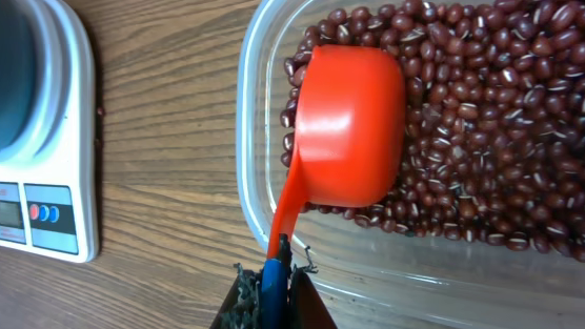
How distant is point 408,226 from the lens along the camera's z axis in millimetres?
141

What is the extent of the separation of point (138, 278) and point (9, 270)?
0.183 m

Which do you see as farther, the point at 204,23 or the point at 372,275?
the point at 204,23

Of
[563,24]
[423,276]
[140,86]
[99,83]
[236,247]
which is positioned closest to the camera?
[563,24]

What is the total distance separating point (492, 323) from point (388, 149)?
10.3 centimetres

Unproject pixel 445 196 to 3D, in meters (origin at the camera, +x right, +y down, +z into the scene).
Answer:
(0.058, 0.012, 0.129)

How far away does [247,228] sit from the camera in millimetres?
211

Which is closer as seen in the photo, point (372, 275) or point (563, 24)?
point (563, 24)

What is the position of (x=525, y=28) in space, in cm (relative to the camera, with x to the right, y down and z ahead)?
(7.8, -4.5, 11.4)

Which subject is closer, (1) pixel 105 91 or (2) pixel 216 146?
(2) pixel 216 146

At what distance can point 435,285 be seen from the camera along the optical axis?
6.52 inches

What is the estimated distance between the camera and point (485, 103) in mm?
121

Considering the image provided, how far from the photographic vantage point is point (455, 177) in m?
0.127

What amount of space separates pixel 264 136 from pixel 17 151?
23.6 centimetres

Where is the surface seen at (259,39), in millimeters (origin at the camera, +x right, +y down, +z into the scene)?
(-12, -45, 121)

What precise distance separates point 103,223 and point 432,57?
0.263 metres

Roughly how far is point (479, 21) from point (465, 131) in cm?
3.9

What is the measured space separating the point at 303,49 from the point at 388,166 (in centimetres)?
5.4

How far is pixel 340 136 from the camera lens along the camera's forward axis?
0.363 feet

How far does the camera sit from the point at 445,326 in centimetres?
16.4

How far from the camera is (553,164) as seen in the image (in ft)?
0.377

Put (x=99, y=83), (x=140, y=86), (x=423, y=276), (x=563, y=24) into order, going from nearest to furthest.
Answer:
(x=563, y=24), (x=423, y=276), (x=140, y=86), (x=99, y=83)

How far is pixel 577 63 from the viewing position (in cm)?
10.9
